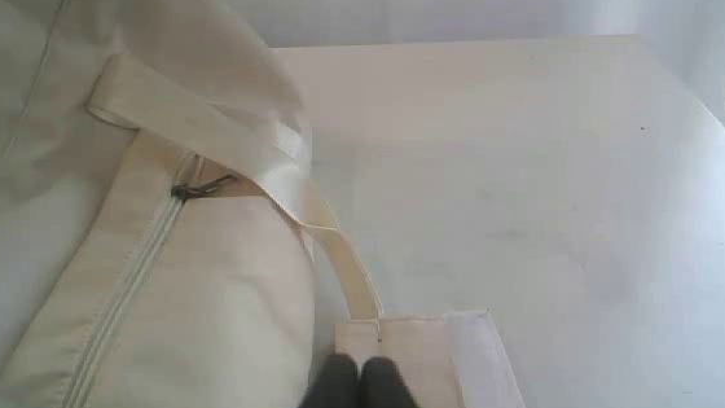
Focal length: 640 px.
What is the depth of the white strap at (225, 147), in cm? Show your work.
Real size ≈ 17.0 cm
Edge pixels: (111, 57), (354, 249)
Size in pixels = sqrt((354 - 111)^2 + (249 - 57)^2) = 310 px
Depth = focal length * real size / size in pixels = 640 * 17.0 / 310 = 35.1 cm
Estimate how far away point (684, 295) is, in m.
0.357
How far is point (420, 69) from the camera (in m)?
0.644
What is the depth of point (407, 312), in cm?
35.6
